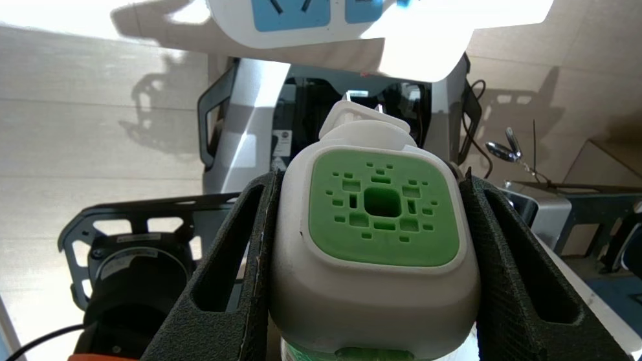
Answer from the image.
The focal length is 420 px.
How far does the camera sit from the spot at column 169, row 138? Answer in millimetres. Number only.
1086
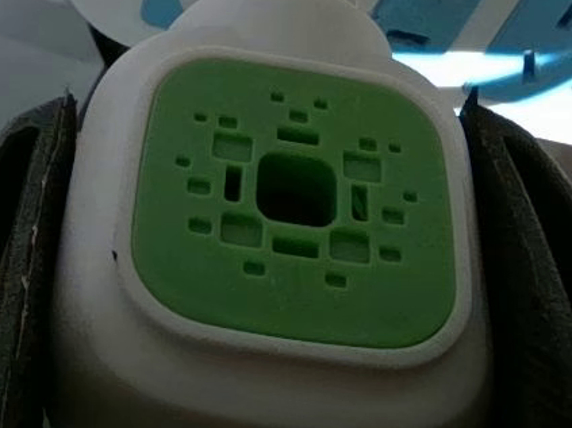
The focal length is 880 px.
How far does the camera sit from the spot at column 318, row 331? Answer in millimetres. Number only.
85
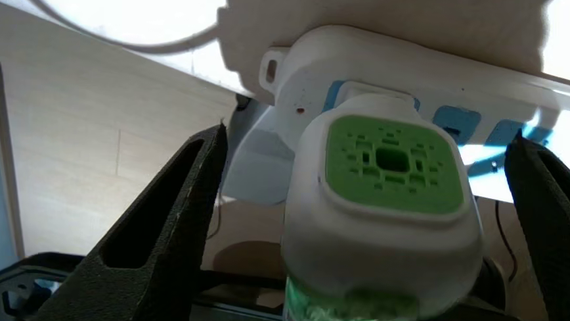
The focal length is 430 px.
How far does the camera sit from the spot at column 106, row 106? Answer in millimetres. Number only.
1212
